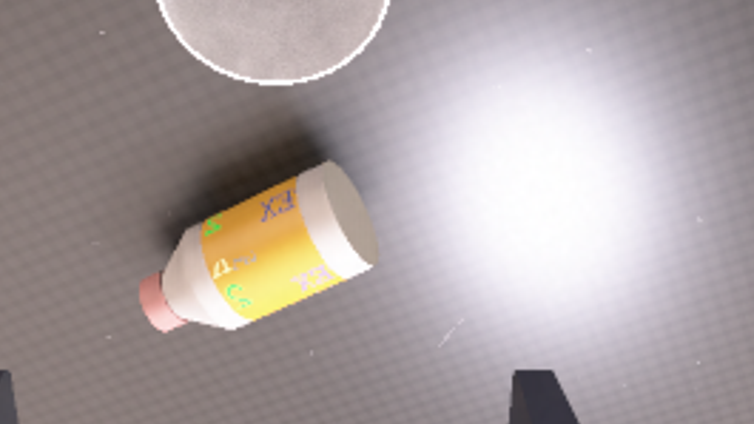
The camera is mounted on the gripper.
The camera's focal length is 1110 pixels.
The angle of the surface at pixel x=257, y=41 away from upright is 5 degrees.
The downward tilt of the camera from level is 53 degrees.
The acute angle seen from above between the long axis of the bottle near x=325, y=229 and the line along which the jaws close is 30 degrees.
